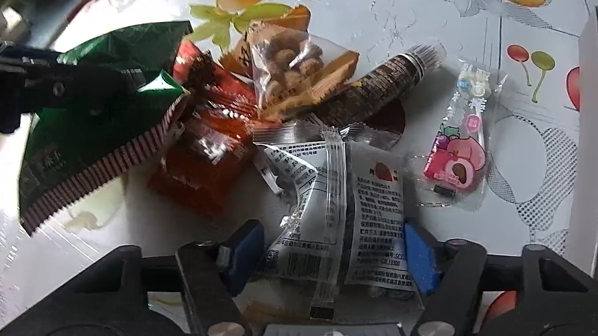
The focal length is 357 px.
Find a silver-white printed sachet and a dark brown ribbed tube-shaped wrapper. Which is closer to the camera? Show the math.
Silver-white printed sachet: pixel (364, 219), depth ~ 13.2 cm
Dark brown ribbed tube-shaped wrapper: pixel (392, 77), depth ~ 20.1 cm
Comparison: 13.2 < 20.1
Closer to the camera: silver-white printed sachet
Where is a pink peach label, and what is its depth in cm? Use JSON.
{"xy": [459, 142], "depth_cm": 19.1}
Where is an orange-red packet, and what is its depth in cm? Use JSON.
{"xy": [201, 157], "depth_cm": 18.3}
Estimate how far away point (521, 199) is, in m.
0.175
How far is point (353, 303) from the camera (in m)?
0.154
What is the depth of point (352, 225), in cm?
12.9
